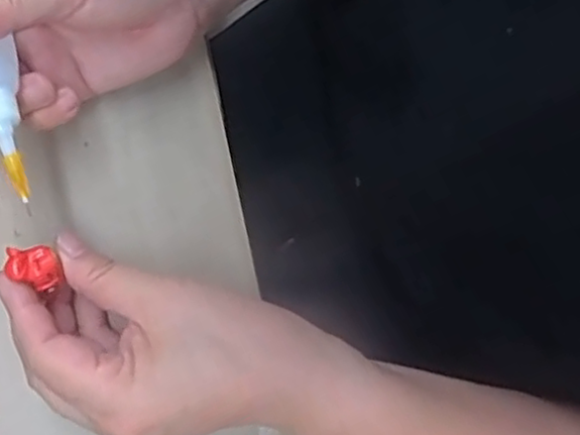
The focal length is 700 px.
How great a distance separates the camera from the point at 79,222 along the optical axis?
309mm

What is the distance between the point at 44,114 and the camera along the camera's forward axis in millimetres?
265

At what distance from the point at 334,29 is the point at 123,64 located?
116 millimetres

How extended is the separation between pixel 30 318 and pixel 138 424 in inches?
2.20

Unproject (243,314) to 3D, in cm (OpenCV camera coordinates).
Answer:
(-1.8, 3.7, 26.7)

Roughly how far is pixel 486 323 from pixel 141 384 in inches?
6.30

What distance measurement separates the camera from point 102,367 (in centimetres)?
24.0

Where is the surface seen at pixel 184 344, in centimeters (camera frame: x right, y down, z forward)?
(-3.9, 4.6, 25.2)

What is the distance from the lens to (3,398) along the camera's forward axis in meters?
0.293

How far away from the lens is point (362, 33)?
0.340m

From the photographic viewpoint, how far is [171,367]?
247 mm

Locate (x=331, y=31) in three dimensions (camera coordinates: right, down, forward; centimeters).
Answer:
(2.0, -9.4, 35.7)

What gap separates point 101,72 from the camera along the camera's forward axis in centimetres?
29.4

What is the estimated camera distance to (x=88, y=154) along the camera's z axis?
314 mm

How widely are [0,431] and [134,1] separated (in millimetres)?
192

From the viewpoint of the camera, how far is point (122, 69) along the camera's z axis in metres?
0.294
